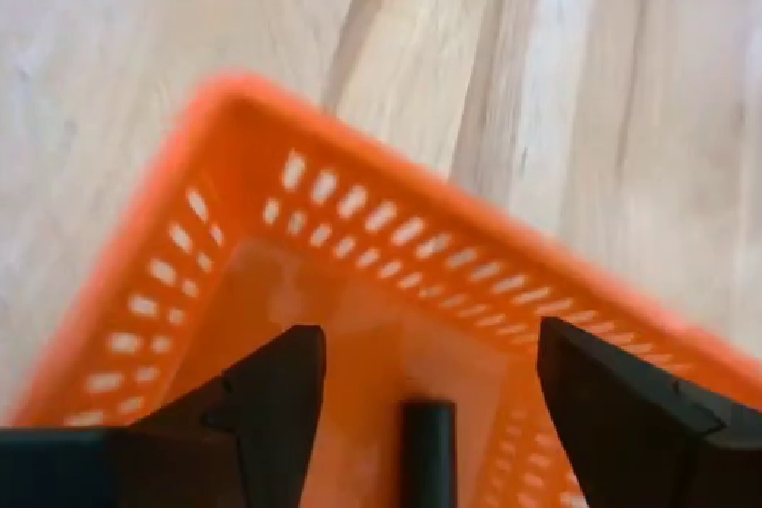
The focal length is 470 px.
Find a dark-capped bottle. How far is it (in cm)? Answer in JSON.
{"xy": [428, 449], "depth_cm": 13.2}
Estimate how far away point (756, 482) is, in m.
0.050
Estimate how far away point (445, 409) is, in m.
0.137
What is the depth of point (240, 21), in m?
0.138
